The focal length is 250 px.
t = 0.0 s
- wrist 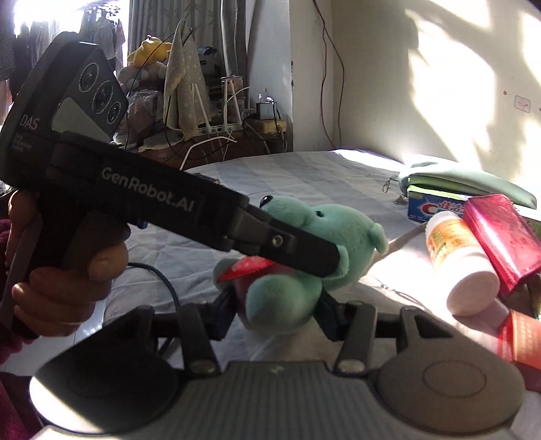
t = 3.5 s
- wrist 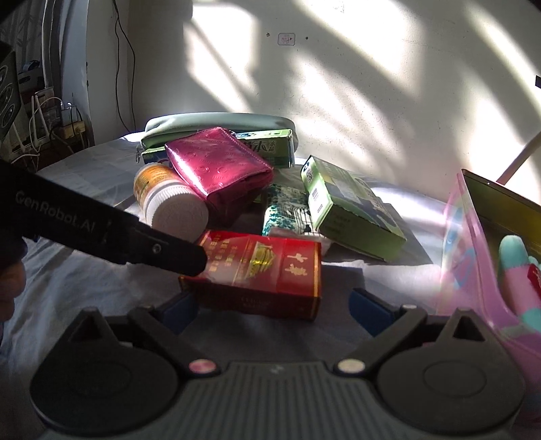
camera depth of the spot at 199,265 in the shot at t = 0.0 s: 22.8 centimetres
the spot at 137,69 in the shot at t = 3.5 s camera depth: 54.9 centimetres
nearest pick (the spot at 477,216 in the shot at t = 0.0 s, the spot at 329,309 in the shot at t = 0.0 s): The spot at 329,309 in the shot at t = 0.0 s
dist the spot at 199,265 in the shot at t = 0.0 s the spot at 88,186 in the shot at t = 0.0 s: 17.4 centimetres
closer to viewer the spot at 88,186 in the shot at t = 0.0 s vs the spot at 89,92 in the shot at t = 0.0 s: The spot at 88,186 in the shot at t = 0.0 s
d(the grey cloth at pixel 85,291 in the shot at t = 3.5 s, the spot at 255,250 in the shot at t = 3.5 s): 13.9 centimetres
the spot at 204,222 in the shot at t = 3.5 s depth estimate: 19.9 centimetres
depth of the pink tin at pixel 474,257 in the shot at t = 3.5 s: 11.6 centimetres
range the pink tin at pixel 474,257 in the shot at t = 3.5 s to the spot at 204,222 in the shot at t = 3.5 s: 19.7 centimetres
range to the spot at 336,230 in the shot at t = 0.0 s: 12.2 centimetres
